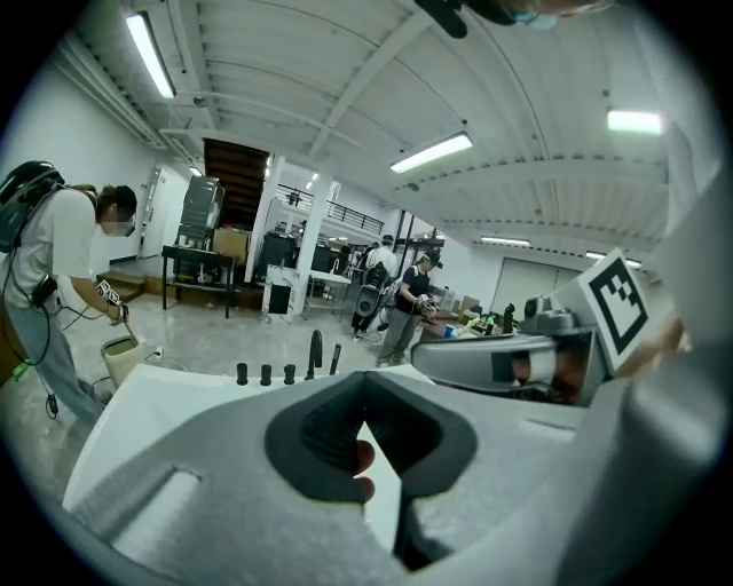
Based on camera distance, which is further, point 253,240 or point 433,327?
point 253,240

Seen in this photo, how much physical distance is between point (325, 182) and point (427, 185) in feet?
6.016

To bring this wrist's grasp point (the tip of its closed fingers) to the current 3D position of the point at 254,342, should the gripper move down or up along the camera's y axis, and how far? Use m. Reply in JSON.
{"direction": "down", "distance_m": 0.581}

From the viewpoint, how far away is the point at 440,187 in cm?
256.7

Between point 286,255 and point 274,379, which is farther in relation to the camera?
point 286,255

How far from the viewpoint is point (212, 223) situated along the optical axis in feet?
7.464

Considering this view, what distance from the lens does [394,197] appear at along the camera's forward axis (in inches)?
140.98

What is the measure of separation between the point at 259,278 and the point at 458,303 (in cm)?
630.1

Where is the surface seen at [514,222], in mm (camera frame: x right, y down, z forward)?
(3283, -1479, 2999)

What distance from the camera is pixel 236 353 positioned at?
1.502 metres

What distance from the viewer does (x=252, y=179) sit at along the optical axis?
289.2cm

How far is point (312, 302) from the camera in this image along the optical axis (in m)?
3.130

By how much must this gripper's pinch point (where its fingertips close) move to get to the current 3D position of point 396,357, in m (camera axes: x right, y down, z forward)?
(0.401, 0.863, 2.098)

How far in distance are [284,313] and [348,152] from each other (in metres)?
2.805

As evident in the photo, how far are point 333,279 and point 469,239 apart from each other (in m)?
5.106

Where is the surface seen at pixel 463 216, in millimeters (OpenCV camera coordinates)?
(2440, -1827, 3846)

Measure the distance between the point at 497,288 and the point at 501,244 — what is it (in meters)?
1.521

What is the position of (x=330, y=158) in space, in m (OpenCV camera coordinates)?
(-0.646, -2.369, 2.664)

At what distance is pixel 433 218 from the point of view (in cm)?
432.1

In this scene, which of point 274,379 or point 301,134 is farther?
point 301,134

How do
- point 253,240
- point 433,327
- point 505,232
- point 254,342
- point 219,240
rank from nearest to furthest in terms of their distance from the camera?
point 433,327 → point 254,342 → point 219,240 → point 253,240 → point 505,232

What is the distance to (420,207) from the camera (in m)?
4.013

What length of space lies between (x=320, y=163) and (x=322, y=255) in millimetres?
1738

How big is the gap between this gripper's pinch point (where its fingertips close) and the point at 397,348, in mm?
2239

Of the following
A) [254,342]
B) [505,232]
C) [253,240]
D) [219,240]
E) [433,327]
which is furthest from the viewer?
[505,232]

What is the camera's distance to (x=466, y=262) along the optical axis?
5.942 metres

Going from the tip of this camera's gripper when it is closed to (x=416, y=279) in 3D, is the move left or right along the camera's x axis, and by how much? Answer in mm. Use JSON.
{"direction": "right", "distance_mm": 569}
